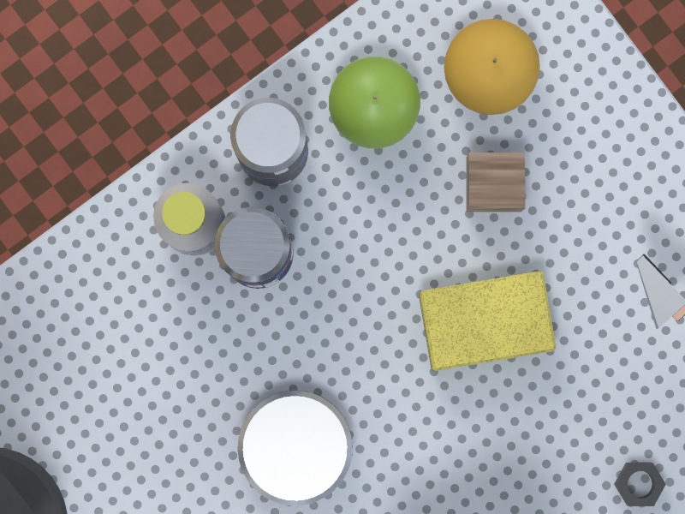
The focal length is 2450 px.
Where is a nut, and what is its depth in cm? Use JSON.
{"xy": [655, 484], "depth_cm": 182.2}
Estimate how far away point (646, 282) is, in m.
1.723
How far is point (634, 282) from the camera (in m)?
1.846
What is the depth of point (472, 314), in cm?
180.6
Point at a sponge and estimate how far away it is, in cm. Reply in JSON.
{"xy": [487, 320], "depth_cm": 180.6}
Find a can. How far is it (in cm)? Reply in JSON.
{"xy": [294, 447], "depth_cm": 180.5}
